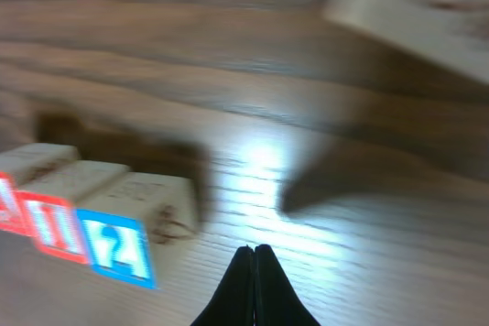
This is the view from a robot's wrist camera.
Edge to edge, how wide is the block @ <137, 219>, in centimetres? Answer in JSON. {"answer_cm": 4.1}
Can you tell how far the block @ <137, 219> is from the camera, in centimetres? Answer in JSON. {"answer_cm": 9.3}
